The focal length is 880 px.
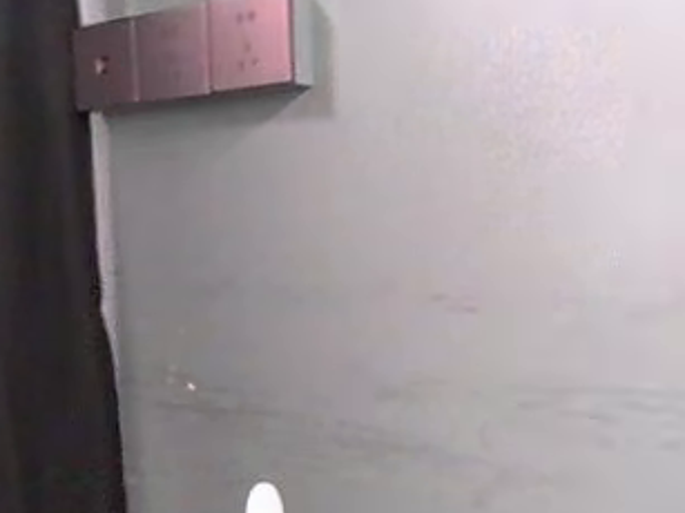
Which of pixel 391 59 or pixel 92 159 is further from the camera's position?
pixel 92 159

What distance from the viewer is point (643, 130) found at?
2.283ft

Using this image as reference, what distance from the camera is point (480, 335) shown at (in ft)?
2.503

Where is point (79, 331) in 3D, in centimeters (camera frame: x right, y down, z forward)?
(-27.5, 7.8, 89.1)

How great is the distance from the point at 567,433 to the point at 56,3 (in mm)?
633

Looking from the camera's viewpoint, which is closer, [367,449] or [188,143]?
[367,449]

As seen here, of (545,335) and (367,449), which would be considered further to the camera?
(367,449)

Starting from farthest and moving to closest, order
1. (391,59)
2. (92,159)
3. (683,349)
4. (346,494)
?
(92,159), (346,494), (391,59), (683,349)

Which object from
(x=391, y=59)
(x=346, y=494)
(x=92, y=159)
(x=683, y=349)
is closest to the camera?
(x=683, y=349)

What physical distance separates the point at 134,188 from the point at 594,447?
1.660 feet

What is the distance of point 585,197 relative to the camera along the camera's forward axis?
2.355 feet

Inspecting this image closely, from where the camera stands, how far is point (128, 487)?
3.112 ft

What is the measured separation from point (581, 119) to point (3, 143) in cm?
54.0

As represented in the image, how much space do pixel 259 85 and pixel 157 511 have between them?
472 mm

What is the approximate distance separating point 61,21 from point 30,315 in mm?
307

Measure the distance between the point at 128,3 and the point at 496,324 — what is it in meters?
0.485

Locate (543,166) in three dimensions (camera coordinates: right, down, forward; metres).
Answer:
(0.155, -0.071, 0.729)

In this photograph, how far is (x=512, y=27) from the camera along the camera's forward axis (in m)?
0.730

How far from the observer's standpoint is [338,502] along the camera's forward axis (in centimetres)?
83.3

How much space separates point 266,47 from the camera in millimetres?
783

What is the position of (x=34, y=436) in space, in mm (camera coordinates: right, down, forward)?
(-325, 191, 889)

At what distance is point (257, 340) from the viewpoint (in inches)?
33.84

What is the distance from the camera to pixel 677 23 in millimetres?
681
